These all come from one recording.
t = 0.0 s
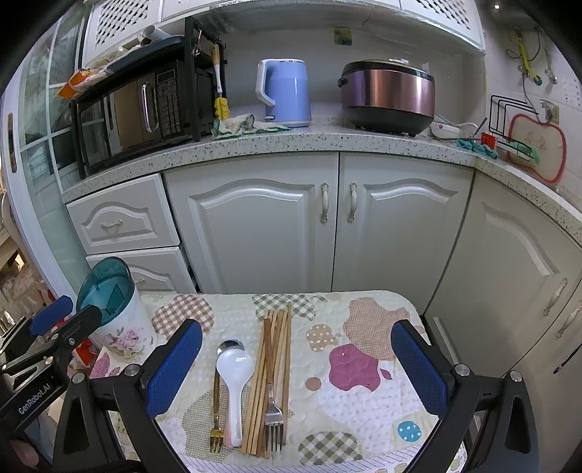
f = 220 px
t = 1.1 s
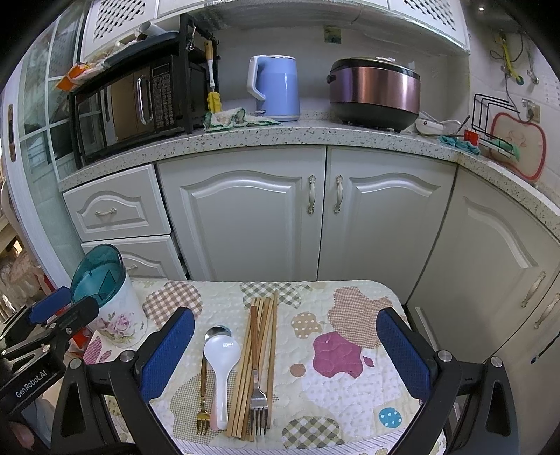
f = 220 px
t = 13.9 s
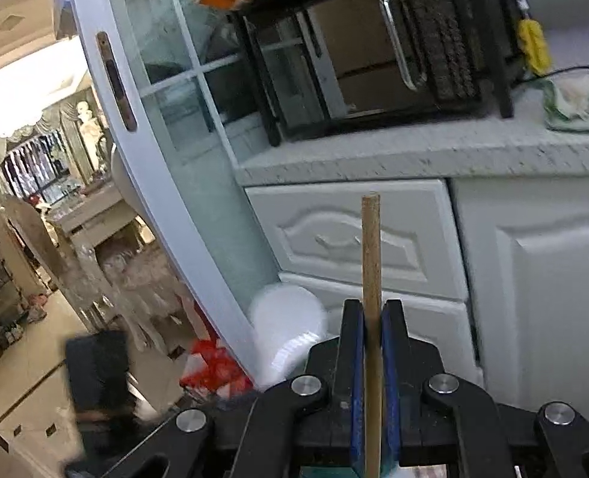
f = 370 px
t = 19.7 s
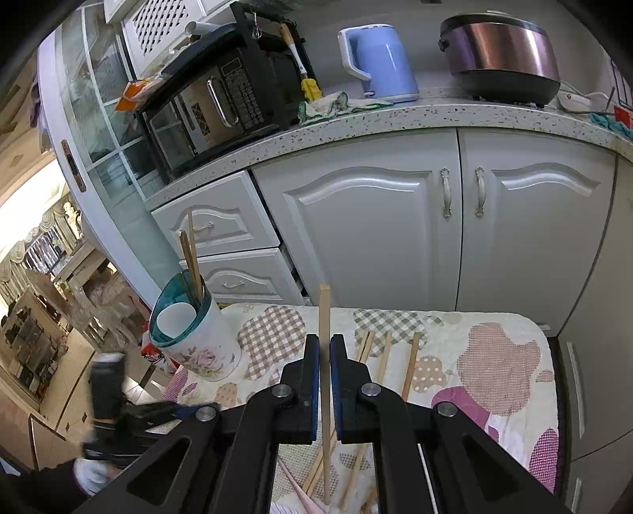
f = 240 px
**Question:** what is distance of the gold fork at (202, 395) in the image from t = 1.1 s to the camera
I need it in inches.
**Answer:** ~9 inches

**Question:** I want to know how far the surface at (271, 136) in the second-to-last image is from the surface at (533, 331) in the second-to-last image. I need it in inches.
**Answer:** ~26 inches

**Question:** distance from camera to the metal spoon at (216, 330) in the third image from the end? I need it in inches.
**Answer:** ~12 inches

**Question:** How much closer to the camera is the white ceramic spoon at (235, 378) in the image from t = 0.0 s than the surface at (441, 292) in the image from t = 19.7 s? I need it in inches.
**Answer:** 13 inches

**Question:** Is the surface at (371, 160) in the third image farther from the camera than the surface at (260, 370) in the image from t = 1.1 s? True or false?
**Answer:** true

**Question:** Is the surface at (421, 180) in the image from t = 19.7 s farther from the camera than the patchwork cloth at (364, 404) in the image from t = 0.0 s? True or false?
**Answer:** true

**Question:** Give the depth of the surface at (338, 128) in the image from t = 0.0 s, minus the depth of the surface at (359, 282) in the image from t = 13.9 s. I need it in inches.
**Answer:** -5 inches

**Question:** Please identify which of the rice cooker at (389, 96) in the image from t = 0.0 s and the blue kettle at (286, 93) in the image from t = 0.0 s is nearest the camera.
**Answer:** the rice cooker

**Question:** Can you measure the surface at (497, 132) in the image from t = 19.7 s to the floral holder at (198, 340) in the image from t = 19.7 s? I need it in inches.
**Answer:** ~23 inches

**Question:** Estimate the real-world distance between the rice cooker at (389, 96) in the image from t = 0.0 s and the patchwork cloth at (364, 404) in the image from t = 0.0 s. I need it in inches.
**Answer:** ~26 inches

